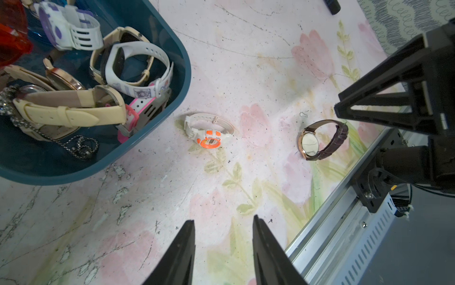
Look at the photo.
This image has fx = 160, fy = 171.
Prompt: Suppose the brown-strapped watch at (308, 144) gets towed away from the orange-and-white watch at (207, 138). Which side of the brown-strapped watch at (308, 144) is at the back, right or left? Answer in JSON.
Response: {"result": "left"}

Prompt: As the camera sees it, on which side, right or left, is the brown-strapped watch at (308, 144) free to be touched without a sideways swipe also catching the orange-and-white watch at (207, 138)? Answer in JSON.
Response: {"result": "right"}

